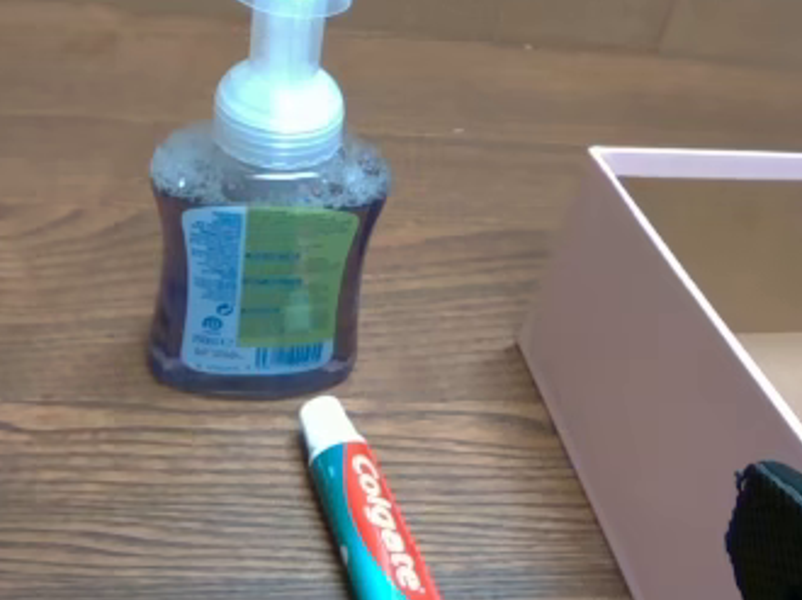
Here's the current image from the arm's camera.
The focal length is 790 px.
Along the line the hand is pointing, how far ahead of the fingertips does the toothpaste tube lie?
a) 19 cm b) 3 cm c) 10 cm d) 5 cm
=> c
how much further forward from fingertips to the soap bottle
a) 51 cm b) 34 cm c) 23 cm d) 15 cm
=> d
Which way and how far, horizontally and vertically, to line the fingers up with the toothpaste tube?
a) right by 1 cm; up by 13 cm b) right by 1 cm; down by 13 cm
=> b
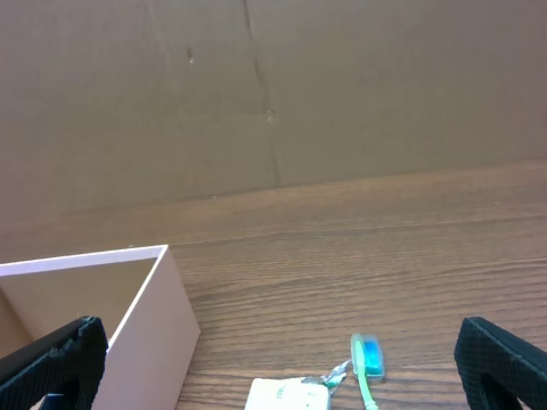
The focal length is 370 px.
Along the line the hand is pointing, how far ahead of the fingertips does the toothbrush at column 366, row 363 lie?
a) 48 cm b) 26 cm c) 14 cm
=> c
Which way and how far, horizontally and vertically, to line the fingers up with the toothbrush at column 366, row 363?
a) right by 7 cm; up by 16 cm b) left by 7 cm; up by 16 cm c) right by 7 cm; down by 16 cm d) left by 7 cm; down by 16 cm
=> c
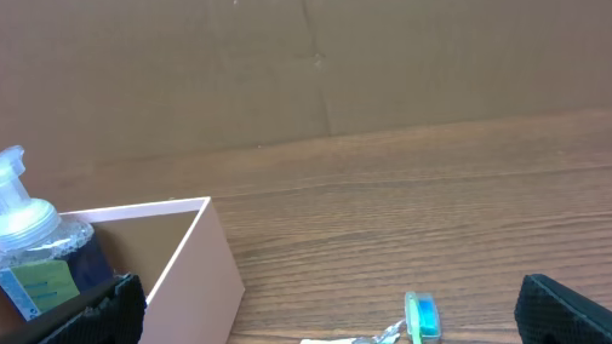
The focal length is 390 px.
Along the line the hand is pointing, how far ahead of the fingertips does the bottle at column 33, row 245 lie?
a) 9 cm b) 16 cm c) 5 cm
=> b
